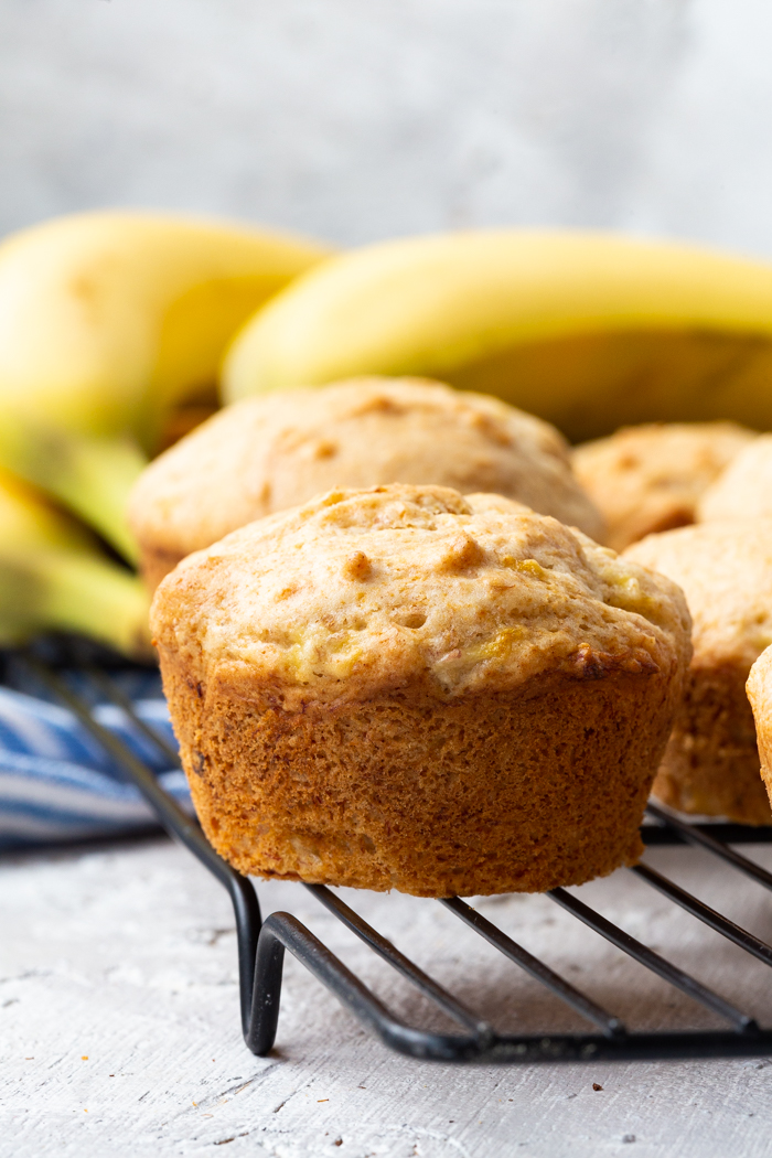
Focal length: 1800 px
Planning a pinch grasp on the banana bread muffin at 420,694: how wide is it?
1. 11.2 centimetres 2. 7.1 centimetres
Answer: 2
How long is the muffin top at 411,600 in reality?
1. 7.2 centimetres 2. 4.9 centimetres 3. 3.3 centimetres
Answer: 1
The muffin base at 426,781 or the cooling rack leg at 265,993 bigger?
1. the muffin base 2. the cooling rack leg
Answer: 1
